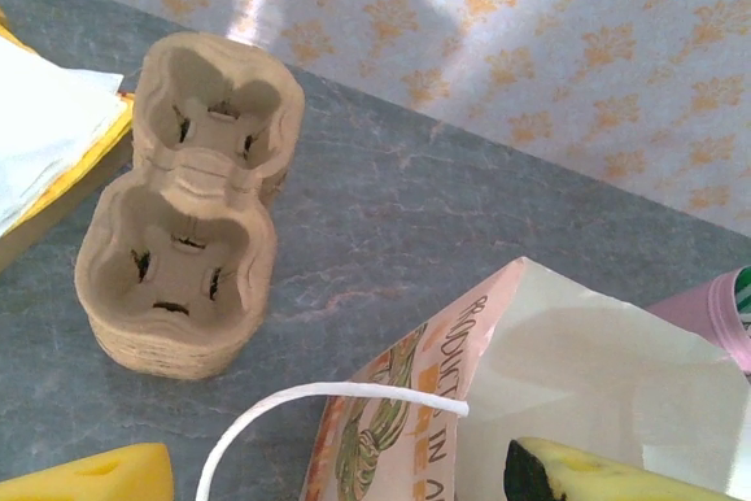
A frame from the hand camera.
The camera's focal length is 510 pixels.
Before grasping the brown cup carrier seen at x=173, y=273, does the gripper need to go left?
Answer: yep
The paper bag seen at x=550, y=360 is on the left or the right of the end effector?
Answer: right
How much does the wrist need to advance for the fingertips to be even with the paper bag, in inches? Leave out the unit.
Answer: 6.0
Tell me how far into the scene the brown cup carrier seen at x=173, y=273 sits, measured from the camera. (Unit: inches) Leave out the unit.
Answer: 12.9
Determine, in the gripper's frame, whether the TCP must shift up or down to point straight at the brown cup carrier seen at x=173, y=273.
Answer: down
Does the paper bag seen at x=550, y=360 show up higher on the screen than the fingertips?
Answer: yep
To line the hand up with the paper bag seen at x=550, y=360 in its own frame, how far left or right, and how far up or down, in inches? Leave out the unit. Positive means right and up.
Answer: [4.4, -3.2]
